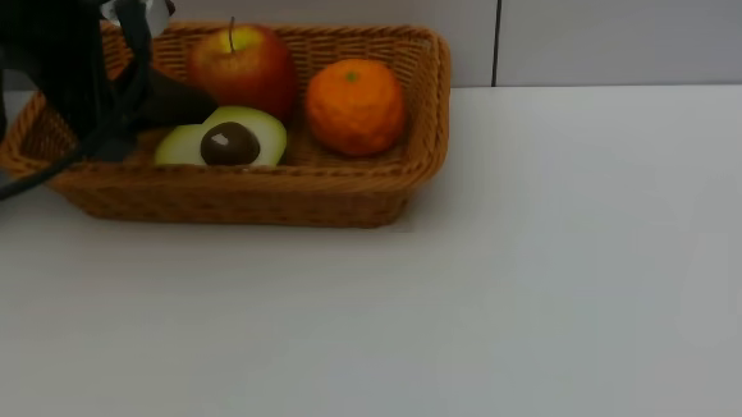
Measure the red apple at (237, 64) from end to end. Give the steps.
Physical size ≈ 8.0 cm
Edges: (191, 53), (297, 79)
Size in pixels = √((297 − 191)² + (79 − 53)²) = 109 px
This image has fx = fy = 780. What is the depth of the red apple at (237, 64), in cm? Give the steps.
Distance from the camera = focal length × physical size ÷ size in pixels = 780 × 8.0 ÷ 109 = 57.2 cm
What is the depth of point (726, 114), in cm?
66.3
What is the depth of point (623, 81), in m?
0.688
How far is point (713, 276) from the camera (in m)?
0.535
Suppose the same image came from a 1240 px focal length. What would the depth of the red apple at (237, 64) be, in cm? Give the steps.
Distance from the camera = focal length × physical size ÷ size in pixels = 1240 × 8.0 ÷ 109 = 91.0 cm
